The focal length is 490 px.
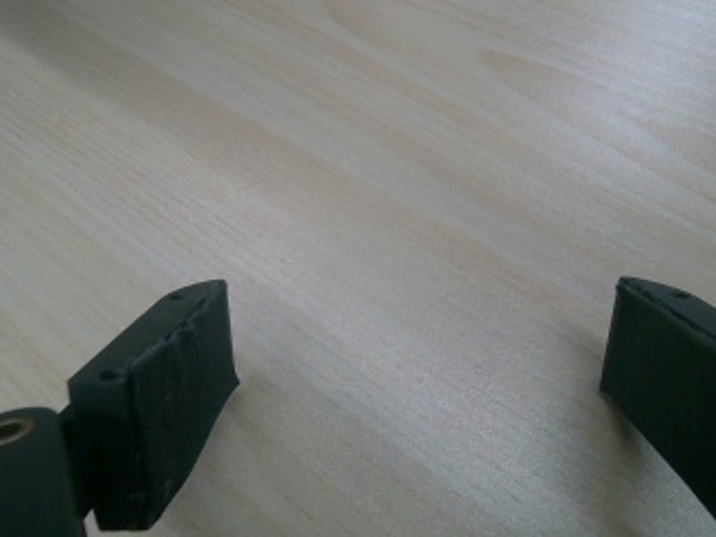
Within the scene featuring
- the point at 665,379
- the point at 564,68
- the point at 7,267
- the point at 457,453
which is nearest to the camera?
the point at 665,379

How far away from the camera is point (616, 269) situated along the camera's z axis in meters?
0.116

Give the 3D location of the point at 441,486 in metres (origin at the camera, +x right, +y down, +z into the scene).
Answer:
(0.017, 0.043, 0.095)

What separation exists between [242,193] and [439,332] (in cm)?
6.6

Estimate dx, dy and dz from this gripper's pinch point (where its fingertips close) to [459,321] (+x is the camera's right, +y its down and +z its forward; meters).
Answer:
(0.011, 0.006, 0.000)

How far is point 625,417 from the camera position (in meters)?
0.099

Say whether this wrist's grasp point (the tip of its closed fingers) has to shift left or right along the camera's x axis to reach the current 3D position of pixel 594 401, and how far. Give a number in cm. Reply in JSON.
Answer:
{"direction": "right", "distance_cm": 3.8}

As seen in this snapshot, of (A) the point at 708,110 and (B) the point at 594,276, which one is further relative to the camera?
(A) the point at 708,110

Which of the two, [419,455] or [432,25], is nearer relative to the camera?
[419,455]

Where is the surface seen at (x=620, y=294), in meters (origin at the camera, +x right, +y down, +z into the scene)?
(0.045, 0.004, 0.082)

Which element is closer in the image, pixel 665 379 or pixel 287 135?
pixel 665 379

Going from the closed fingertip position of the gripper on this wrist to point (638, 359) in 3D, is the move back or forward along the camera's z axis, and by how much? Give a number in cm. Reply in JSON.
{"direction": "back", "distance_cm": 3.4}

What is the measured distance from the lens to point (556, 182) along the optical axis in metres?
0.130

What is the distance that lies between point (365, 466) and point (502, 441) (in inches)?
1.12

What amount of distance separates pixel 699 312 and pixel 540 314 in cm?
4.2

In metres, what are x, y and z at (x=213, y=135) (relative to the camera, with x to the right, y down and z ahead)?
(-0.043, -0.040, 0.147)

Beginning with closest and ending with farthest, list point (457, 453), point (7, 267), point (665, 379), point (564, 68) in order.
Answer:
point (665, 379)
point (457, 453)
point (7, 267)
point (564, 68)

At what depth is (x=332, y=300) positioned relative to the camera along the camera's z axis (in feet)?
0.384

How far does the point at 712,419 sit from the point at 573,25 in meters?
0.145

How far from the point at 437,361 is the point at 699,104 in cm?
11.5

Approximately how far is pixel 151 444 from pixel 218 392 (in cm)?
2.6

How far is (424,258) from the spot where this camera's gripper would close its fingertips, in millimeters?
14

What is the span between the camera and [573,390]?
103 mm

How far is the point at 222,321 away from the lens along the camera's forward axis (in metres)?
0.085

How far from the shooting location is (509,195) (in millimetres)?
129

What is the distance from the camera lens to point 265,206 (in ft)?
0.435

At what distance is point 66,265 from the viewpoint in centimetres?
12.8
